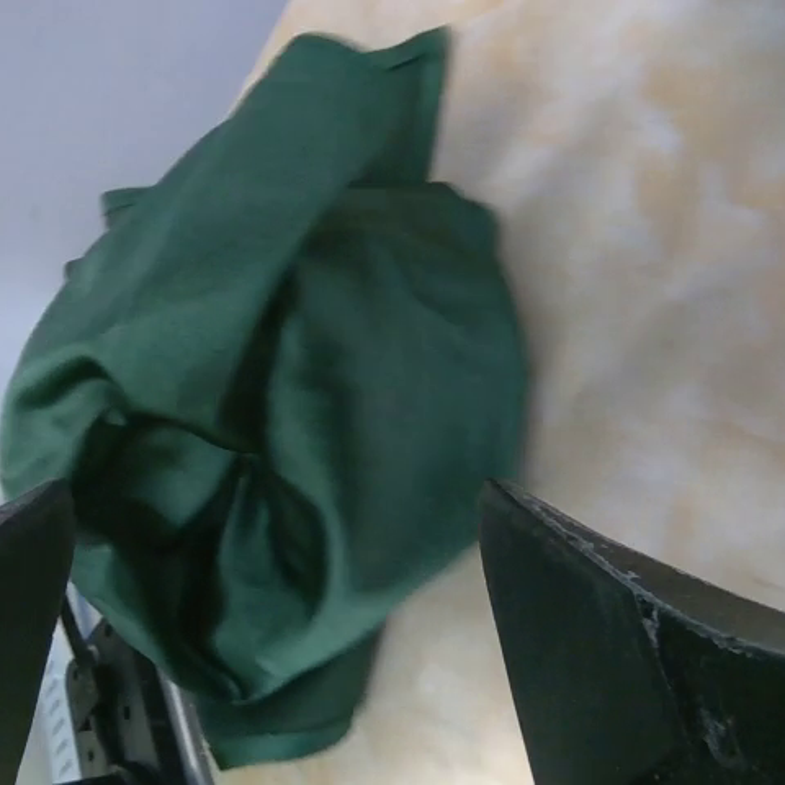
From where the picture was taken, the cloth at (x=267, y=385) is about 18 cm away.
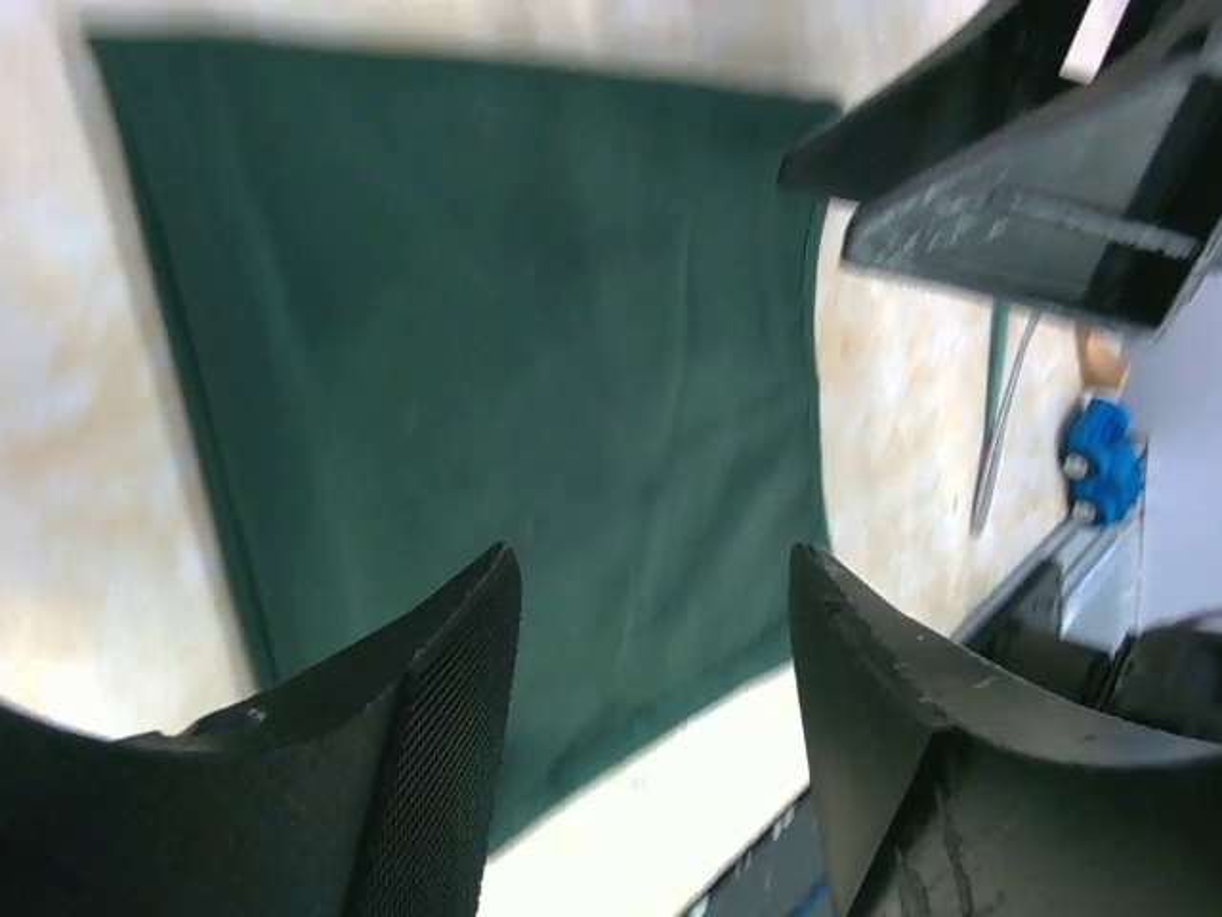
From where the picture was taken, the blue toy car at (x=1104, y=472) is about 58 cm away.
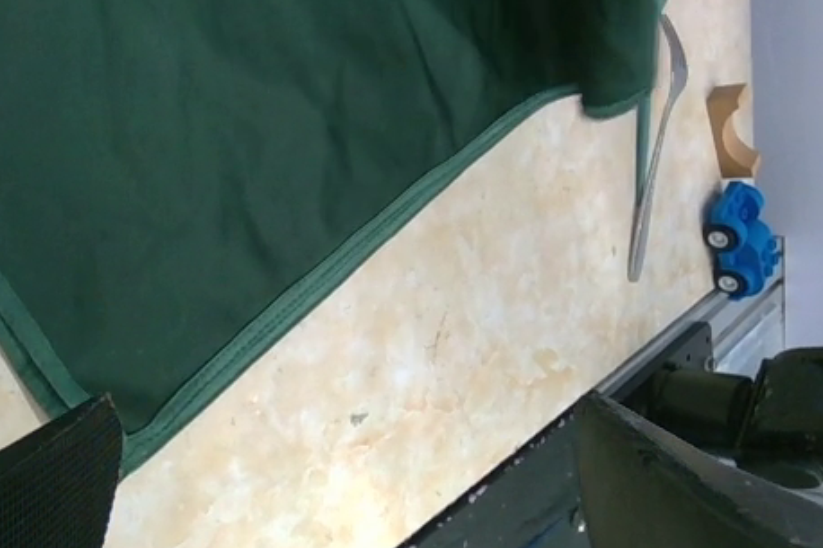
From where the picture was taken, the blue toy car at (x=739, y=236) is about 63 cm away.
